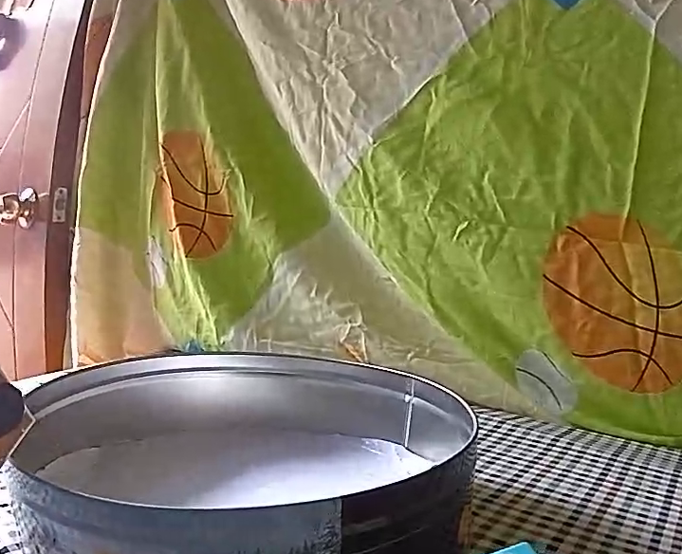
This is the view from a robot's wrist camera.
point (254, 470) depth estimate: 0.359 metres
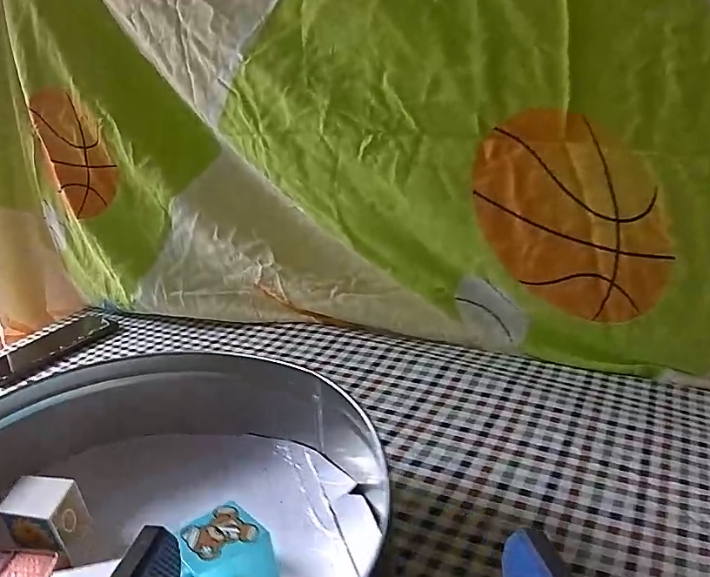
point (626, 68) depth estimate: 0.314 metres
